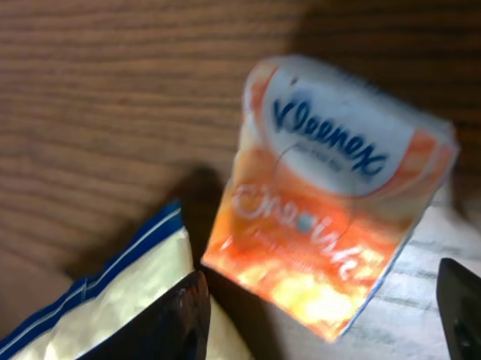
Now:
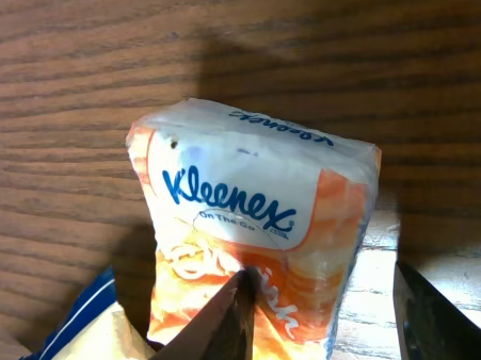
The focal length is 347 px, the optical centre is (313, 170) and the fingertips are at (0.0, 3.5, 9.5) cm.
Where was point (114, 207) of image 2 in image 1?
[178, 151]
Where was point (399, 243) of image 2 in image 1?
[446, 199]
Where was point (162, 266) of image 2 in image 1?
[230, 200]
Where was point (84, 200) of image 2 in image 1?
[151, 143]
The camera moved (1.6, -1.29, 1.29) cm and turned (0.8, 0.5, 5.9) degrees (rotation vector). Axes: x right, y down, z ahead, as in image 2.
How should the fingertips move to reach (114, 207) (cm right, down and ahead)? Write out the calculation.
Match in image 1: (178, 151)
Lens distortion: small
Without the rotation = (178, 151) rotated by (-0.8, -0.5, -5.9) degrees = (174, 170)
Disparity in x = 174 - 114 = 60 px
Pixels from centre = 174 - 313 = -139 px
Depth = (focal length · move right - pixels from centre · move ahead) / disparity = (347 · 1.6 - (-139) · 1.29) / 60 = (555.2 - (-179.31)) / 60 = 734.51 / 60 = 12.2 cm
Right of the camera = (x - centre x) · depth / focal length = (114 - 313) · 12.2 / 347 = -7.0 cm
Down from the camera = (y - centre y) · depth / focal length = (207 - 170) · 12.2 / 347 = 1.3 cm
Offset = (right, down, depth) - fingertips = (-7.0, 1.3, 12.2) - (0.0, 3.5, 9.5) = (-7.0, -2.2, 2.7) cm
Would the fingertips close on that exact spot? no
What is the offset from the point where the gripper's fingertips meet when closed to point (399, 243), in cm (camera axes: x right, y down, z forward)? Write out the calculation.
Match in image 1: (446, 199)
Lens distortion: small
Without the rotation = (446, 199) rotated by (-0.8, -0.5, -5.9) degrees = (445, 190)
Disparity in y = 190 - 243 = -53 px
Pixels from centre = 190 - 170 = 20 px
Depth = (focal length · move down - pixels from centre · move ahead) / disparity = (347 · (-1.29) - 20 · 1.29) / (-53) = (-447.63 - 25.8) / (-53) = -473.43 / (-53) = 8.9 cm
Right of the camera = (x - centre x) · depth / focal length = (399 - 313) · 8.9 / 347 = 2.2 cm
Down from the camera = (y - centre y) · depth / focal length = (243 - 170) · 8.9 / 347 = 1.9 cm
Offset = (right, down, depth) - fingertips = (2.2, 1.9, 8.9) - (0.0, 3.5, 9.5) = (2.2, -1.6, -0.6) cm
Would the fingertips close on that exact spot? maybe
